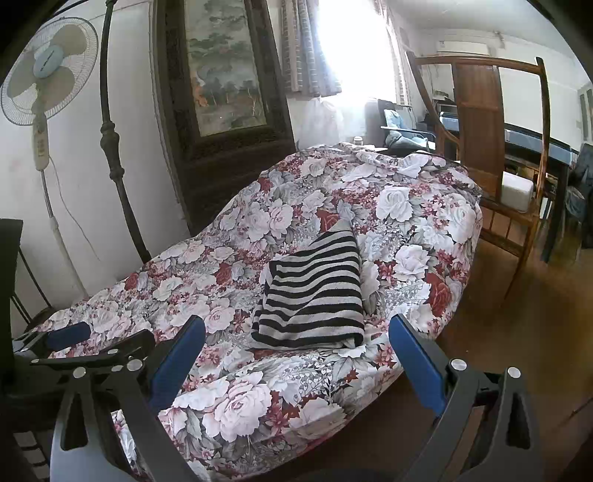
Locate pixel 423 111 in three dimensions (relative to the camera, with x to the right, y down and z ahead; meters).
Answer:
(1.527, -1.726, 2.066)

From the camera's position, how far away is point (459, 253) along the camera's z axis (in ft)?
1.102

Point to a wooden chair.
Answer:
(493, 156)

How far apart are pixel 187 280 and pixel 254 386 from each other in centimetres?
41.0

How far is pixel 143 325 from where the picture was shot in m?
0.454

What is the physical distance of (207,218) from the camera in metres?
0.887

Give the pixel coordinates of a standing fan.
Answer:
[45, 89]

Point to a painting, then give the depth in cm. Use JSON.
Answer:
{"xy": [222, 85], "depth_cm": 71.9}

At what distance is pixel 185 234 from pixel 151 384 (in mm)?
1117

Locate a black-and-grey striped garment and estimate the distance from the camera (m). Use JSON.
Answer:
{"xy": [315, 297], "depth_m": 0.363}

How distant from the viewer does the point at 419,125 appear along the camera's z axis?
2.120 m

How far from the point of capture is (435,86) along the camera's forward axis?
6.586 ft

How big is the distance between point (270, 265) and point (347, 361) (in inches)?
10.03

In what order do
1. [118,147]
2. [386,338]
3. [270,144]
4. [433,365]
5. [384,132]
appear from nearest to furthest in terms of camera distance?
[433,365] → [386,338] → [118,147] → [270,144] → [384,132]

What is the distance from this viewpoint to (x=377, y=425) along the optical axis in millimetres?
436

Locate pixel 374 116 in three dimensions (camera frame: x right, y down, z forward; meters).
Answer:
(0.629, -1.109, 1.534)

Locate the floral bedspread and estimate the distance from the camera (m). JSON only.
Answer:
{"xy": [400, 208], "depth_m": 0.408}

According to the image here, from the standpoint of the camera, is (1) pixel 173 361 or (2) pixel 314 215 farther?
(2) pixel 314 215

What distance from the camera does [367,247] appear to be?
16.39 inches

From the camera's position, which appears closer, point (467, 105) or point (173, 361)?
point (173, 361)

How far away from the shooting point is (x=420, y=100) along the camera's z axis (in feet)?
6.434

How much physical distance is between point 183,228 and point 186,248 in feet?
1.456
